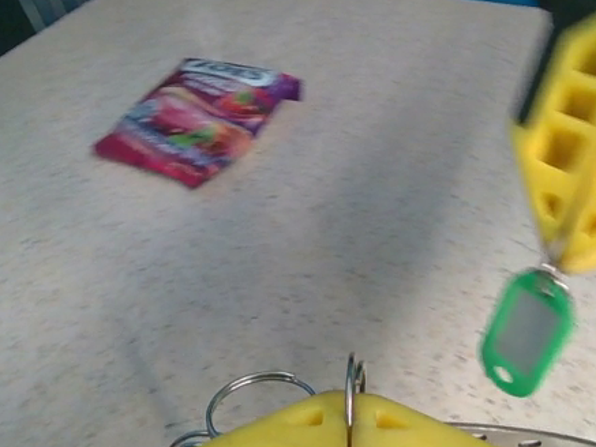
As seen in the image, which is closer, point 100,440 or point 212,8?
point 100,440

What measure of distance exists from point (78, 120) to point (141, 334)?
272mm

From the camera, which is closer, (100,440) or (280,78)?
(100,440)

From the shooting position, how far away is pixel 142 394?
322mm

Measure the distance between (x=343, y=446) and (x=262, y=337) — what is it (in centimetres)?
27.3

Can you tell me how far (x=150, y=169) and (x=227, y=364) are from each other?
0.20 meters

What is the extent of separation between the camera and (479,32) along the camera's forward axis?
0.57 meters

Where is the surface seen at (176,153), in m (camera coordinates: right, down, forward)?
(-0.099, -0.058, 0.447)

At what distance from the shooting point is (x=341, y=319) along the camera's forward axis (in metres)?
0.34

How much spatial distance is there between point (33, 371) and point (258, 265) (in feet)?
0.51

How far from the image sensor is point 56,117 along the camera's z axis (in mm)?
541

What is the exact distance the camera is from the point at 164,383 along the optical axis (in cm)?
32.5

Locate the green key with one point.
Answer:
(528, 333)

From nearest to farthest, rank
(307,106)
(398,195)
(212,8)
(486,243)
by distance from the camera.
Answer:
(486,243) < (398,195) < (307,106) < (212,8)

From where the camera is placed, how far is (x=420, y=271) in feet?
1.18

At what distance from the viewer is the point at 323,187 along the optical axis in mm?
427

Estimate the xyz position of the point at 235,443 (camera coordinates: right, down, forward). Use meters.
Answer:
(-0.009, 0.030, 0.073)

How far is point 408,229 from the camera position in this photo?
38.5 cm
